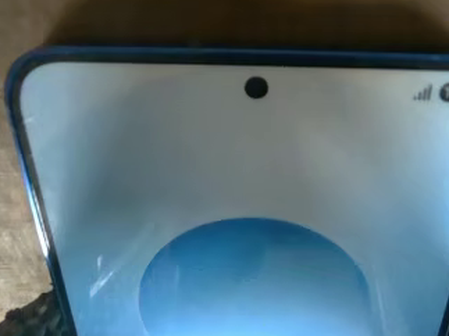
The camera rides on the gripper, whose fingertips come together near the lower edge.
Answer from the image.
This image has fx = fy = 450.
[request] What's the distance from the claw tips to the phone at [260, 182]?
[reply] 40 millimeters.
